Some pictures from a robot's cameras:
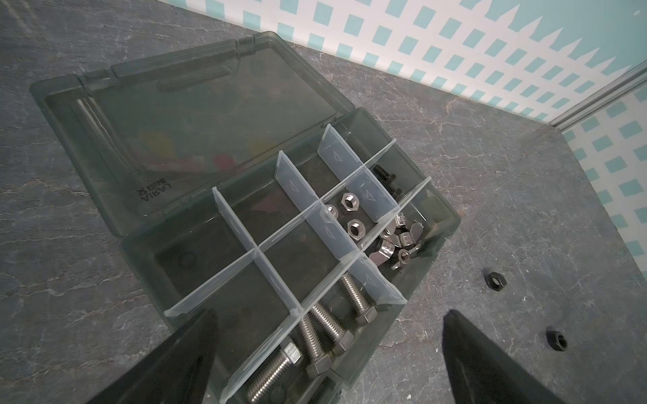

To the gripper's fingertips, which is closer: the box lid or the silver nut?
The silver nut.
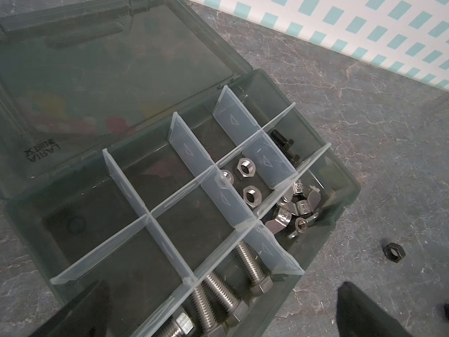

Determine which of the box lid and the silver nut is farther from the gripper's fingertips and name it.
The box lid.
